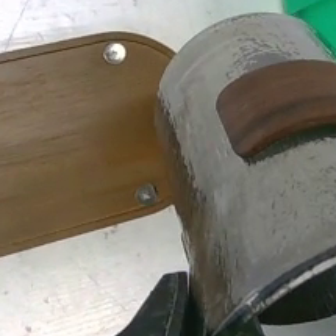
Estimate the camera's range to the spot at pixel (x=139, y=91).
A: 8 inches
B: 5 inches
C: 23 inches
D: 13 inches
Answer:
D
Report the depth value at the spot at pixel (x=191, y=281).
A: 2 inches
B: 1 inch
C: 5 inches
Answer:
C
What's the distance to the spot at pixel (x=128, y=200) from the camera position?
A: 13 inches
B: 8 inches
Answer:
A
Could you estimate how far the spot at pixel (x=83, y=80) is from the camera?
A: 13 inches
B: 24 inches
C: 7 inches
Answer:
A
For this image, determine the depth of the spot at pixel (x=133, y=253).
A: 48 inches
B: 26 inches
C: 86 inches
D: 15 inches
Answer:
D
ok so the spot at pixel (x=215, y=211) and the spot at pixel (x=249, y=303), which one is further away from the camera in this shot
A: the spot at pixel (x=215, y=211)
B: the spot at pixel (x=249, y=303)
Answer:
A
